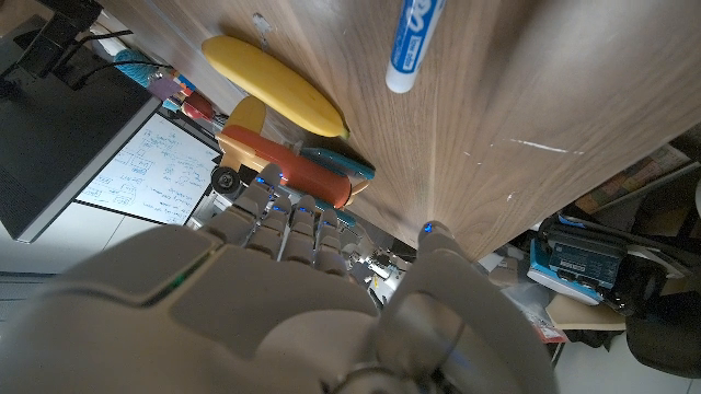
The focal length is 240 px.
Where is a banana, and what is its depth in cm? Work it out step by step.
Position in the image: (275, 85)
Edges: (266, 103), (289, 68)
Apparent size = √((289 − 266)² + (103 − 68)²) = 42 px
Real size ≈ 3.9 cm
Depth = focal length × real size / apparent size = 240 × 3.9 / 42 = 22.3 cm
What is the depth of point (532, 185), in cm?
19.1
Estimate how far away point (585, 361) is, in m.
1.496
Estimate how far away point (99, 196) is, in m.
1.695
